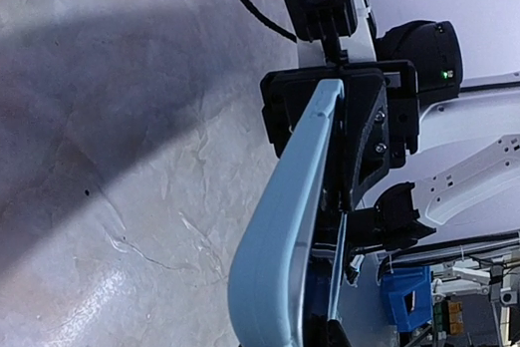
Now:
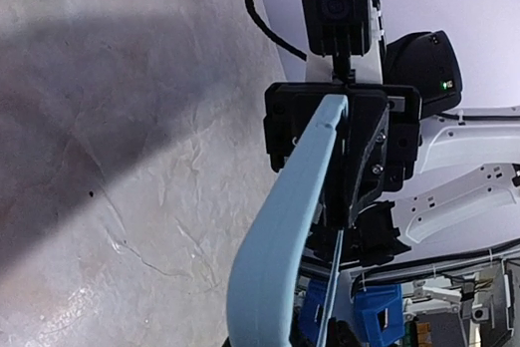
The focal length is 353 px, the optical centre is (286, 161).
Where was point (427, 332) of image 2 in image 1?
[459, 311]
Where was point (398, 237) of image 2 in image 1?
[419, 219]
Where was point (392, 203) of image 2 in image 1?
[413, 185]
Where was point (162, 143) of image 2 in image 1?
[165, 135]
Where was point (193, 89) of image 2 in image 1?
[199, 76]
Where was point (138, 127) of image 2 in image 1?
[138, 120]
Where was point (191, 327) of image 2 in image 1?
[198, 320]
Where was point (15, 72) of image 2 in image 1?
[3, 78]
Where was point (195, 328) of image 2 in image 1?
[202, 321]
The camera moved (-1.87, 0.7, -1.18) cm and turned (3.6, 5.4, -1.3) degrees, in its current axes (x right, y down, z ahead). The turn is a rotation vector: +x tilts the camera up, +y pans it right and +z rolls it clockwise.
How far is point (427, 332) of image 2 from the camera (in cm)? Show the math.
Match in image 1: (459, 311)
Lens distortion: too large to triangulate
Estimated depth ≈ 351.2 cm
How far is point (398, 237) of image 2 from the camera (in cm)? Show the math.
Match in image 1: (419, 219)
Lens distortion: too large to triangulate
Estimated depth ≈ 49.9 cm
